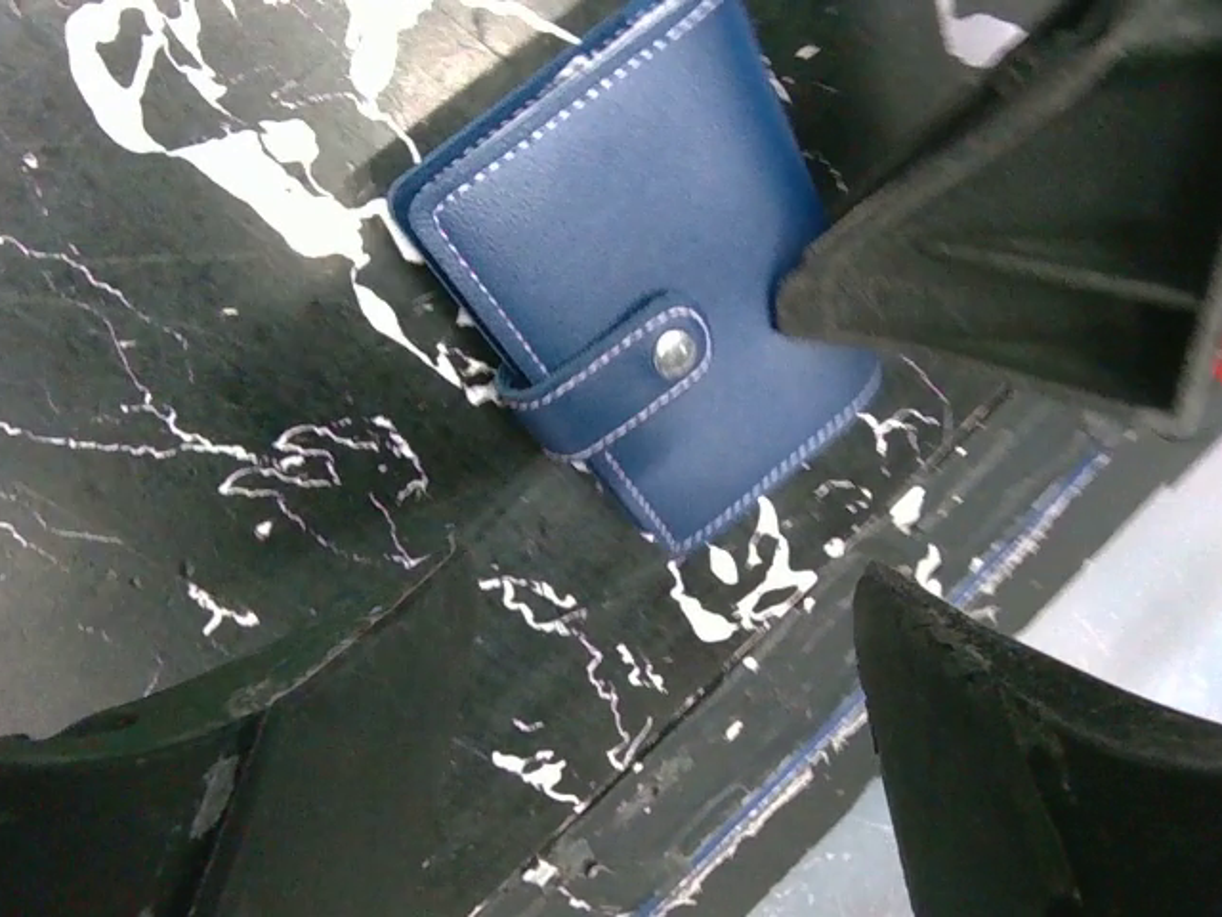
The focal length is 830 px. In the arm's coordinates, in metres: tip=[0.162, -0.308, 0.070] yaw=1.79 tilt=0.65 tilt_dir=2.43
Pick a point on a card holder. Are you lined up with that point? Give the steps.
Card holder: at (610, 214)
Going straight down, the gripper lands at: (540, 450)
Offset right in the picture ≈ 0.008 m
Offset up in the picture ≈ 0.056 m
Picture right, in the arm's axes = (cos(yaw), sin(yaw)) = (cos(1.79), sin(1.79)) = (-0.217, 0.976)
Picture up, in the arm's axes = (-sin(yaw), cos(yaw)) = (-0.976, -0.217)
Move = offset right · picture right + offset up · picture up = 0.008 · (-0.217, 0.976) + 0.056 · (-0.976, -0.217) = (-0.056, -0.004) m
New position = tip + move = (0.162, -0.308) + (-0.056, -0.004) = (0.106, -0.312) m
Distance to move = √((-0.056)² + (-0.004)²) = 0.056 m
Lined up (within 0.02 m)? 0.056 ≥ 0.02, so no
